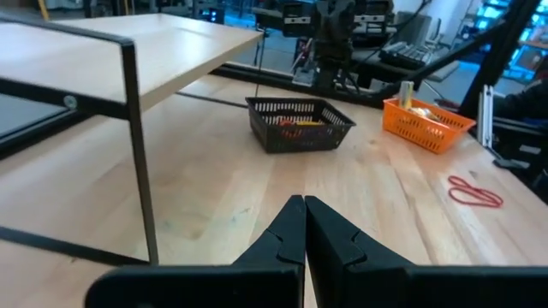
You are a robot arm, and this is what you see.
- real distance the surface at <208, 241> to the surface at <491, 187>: 44.8 centimeters
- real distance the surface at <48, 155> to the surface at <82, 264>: 18.7 centimeters
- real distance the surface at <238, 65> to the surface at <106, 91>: 65.9 centimeters
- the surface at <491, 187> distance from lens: 44.1 centimeters
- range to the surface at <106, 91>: 16.3 centimeters
